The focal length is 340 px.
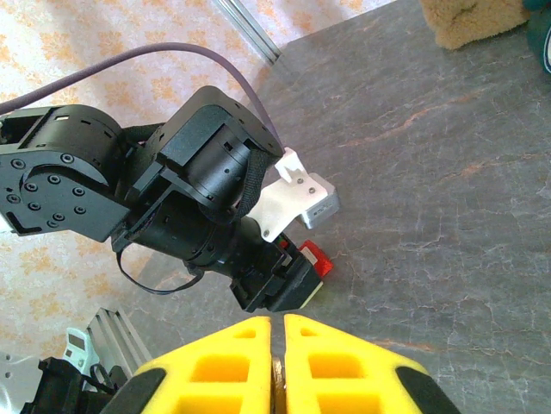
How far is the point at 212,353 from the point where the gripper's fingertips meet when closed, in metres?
0.027

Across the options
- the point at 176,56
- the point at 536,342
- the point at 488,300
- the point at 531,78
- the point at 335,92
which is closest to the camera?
the point at 536,342

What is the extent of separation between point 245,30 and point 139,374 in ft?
2.876

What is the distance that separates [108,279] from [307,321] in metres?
0.741

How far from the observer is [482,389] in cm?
22.4

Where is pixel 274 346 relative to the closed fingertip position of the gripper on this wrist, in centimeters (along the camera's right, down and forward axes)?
(-0.5, 11.6, 26.4)

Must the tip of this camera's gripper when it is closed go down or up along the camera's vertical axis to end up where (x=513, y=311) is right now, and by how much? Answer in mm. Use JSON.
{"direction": "down", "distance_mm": 41}

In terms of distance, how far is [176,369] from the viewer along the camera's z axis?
0.209 feet

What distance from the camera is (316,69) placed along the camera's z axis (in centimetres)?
64.1

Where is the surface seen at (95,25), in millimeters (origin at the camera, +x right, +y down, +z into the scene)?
(-353, -344, 642)

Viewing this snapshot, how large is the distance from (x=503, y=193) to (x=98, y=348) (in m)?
0.667

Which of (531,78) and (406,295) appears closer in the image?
(406,295)

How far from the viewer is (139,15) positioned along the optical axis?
685mm

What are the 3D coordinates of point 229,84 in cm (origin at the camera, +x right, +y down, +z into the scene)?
(-12.2, -29.5, 82.7)

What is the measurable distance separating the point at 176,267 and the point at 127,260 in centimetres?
20.9

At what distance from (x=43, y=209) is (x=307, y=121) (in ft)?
1.412

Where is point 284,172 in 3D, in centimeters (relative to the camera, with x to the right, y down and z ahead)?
(0.5, -3.0, 31.1)

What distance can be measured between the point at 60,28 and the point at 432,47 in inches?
25.04

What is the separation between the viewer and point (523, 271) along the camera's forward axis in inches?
9.60

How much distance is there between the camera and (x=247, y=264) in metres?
0.290

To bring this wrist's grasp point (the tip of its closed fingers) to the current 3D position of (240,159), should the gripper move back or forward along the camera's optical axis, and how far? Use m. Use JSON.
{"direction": "forward", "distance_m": 0.125}

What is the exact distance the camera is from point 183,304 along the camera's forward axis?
51.3 cm

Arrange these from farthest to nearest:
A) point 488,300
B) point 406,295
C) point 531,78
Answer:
point 531,78 → point 406,295 → point 488,300

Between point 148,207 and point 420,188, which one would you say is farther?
point 420,188

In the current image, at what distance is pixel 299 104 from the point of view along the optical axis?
60.8cm

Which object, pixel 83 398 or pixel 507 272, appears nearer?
pixel 507 272

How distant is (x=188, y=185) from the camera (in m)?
0.220
